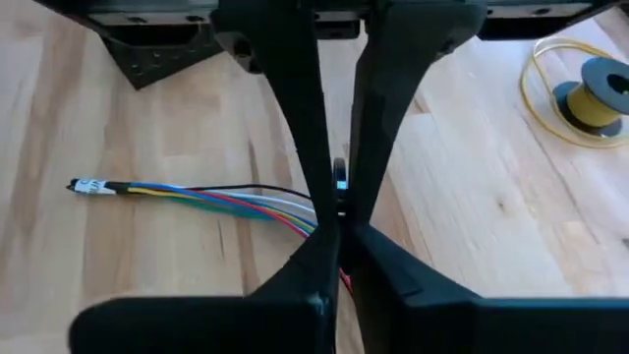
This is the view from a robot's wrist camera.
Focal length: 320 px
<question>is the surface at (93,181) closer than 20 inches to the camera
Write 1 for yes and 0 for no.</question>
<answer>1</answer>
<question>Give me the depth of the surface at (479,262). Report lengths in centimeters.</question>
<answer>Approximately 21.7 centimeters.</answer>
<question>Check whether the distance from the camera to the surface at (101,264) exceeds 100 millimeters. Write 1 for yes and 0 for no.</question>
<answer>1</answer>
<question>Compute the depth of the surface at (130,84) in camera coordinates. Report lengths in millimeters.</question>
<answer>Approximately 248 millimeters.</answer>
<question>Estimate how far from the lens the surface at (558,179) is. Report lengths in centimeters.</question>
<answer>Approximately 25.9 centimeters.</answer>
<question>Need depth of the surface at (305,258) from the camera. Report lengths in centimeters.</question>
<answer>Approximately 7.3 centimeters.</answer>
